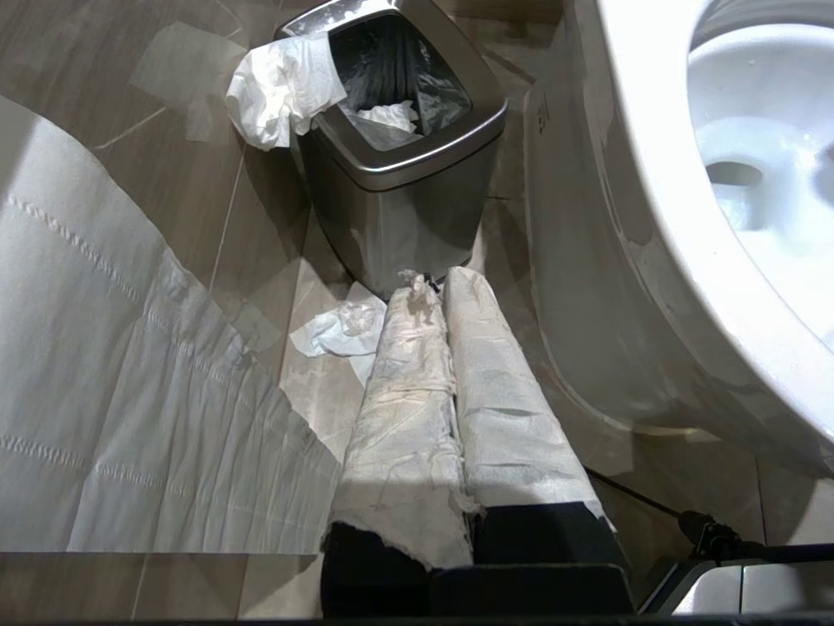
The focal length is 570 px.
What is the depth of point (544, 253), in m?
0.799
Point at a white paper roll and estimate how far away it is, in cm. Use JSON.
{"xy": [4, 347], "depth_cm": 13.6}
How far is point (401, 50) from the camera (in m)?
0.640
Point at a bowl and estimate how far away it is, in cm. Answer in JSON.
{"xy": [777, 235], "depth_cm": 54.9}
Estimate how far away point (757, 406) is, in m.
0.342
